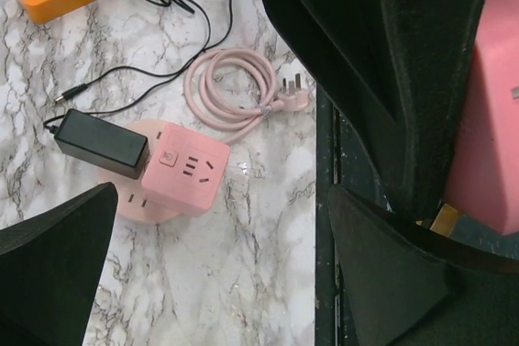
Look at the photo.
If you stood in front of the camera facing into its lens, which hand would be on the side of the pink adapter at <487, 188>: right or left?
left
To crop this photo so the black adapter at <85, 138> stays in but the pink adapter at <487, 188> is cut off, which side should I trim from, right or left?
right
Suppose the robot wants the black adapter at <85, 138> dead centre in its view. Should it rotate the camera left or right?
left
